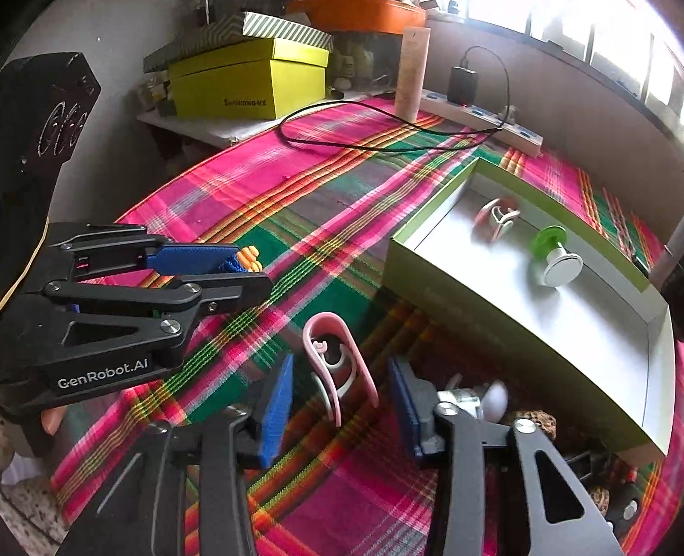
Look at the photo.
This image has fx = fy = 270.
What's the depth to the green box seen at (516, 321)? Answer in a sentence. Along the camera's viewing axis, the green box seen at (516, 321) is 3.9 in out.
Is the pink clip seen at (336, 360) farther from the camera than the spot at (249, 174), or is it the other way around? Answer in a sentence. For the pink clip seen at (336, 360) versus the spot at (249, 174), the deeper object is the spot at (249, 174).
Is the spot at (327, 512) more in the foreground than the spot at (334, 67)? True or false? True.
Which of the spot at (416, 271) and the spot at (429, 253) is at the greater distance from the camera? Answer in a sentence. Between the spot at (416, 271) and the spot at (429, 253), the object deeper in the scene is the spot at (429, 253).
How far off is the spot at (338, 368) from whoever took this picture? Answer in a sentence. The photo places the spot at (338, 368) at a depth of 4.6 in.
